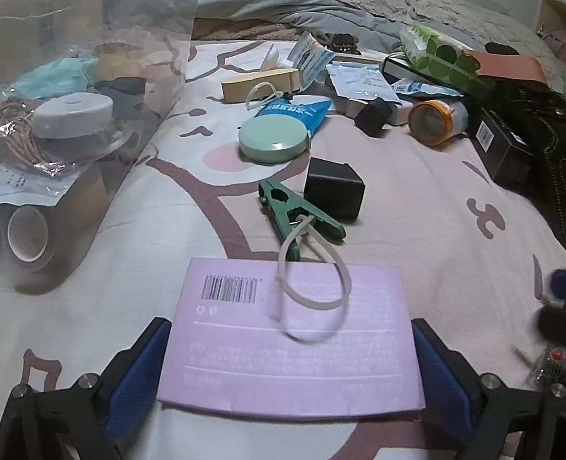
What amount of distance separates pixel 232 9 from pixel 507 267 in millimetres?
776

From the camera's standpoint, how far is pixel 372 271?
0.379 ft

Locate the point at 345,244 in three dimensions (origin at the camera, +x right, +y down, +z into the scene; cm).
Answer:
(3.1, 0.7, 13.5)

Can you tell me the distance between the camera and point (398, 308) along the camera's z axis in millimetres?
103

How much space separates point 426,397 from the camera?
7.6 cm

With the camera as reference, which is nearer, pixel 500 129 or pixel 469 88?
pixel 500 129

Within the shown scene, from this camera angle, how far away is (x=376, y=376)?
8.4cm

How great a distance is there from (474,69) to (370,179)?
220 millimetres

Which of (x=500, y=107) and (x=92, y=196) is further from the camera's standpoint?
(x=500, y=107)

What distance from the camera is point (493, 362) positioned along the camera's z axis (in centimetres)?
8.7

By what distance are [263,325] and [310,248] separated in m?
0.048

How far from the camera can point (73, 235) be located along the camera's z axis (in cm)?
12.0

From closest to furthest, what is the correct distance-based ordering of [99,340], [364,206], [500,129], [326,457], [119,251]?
1. [326,457]
2. [99,340]
3. [119,251]
4. [364,206]
5. [500,129]

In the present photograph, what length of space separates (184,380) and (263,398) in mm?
28

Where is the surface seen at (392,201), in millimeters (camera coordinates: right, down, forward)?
(66, -18, 162)

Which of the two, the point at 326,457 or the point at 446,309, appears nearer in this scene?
the point at 326,457

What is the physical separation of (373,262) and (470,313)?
55 mm

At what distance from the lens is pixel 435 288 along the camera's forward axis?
117 millimetres

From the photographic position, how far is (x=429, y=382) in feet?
0.250

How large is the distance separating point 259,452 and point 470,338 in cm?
9.8

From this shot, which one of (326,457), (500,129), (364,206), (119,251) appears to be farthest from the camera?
(500,129)

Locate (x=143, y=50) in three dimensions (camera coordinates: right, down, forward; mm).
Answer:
(-123, -160, 188)

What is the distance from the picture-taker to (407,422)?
75 millimetres
